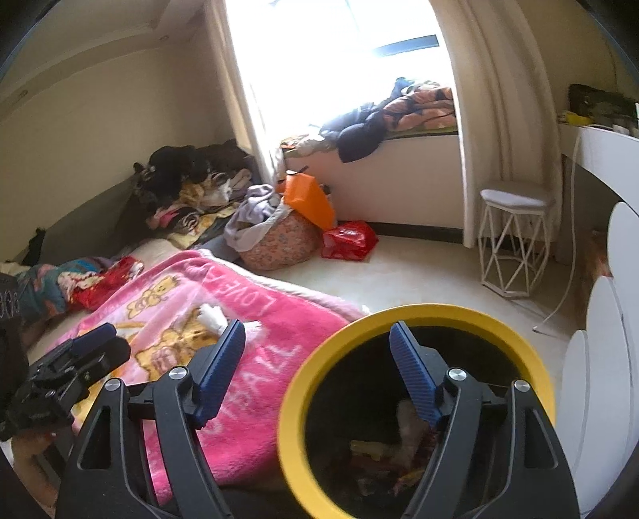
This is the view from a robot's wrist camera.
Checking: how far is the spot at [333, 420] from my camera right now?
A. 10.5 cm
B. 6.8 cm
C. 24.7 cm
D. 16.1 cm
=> C
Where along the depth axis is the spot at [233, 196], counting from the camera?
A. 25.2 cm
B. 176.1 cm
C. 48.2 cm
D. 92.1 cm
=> B
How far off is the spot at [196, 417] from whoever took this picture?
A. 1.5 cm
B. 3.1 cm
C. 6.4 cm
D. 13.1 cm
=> C
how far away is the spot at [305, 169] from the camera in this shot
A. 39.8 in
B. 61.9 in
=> B
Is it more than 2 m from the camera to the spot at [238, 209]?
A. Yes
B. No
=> B
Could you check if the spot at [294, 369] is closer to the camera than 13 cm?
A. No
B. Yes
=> A
